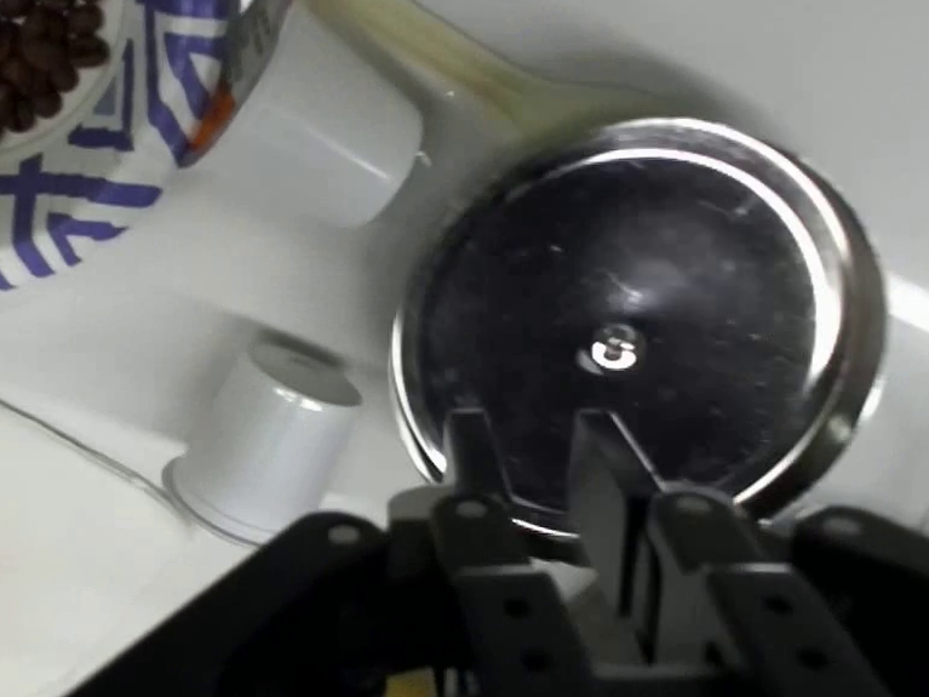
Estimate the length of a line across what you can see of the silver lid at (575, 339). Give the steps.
Physical size: about 12.7 cm
Edges: (389, 371), (885, 286)
Size in the image = sqrt((885 - 389)^2 + (371 - 286)^2) = 503 px
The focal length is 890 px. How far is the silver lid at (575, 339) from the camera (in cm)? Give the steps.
Distance from the camera = focal length * physical size / size in the image = 890 * 12.7 / 503 = 22.5 cm
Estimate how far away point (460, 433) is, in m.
0.156
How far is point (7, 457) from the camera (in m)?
0.279
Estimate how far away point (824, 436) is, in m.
0.248
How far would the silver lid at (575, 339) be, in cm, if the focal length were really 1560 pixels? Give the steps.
Distance from the camera = focal length * physical size / size in the image = 1560 * 12.7 / 503 = 39.4 cm
